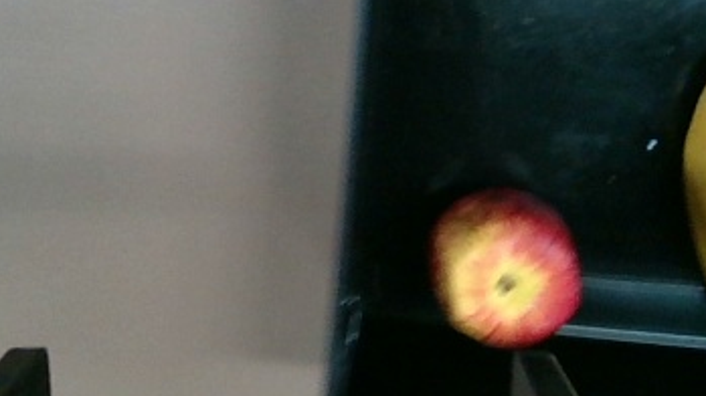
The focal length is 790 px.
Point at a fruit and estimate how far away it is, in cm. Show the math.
Location: (506, 265)
Edges: (433, 280), (576, 256)
Span in the image = √((576 − 433)² + (280 − 256)²) = 145 px
Real span ≈ 6.8 cm
Distance from the camera = focal length × real span ÷ span in the image = 790 × 6.8 ÷ 145 = 37.0 cm
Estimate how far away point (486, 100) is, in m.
0.41
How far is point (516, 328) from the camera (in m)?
0.37
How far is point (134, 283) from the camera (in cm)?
44.7
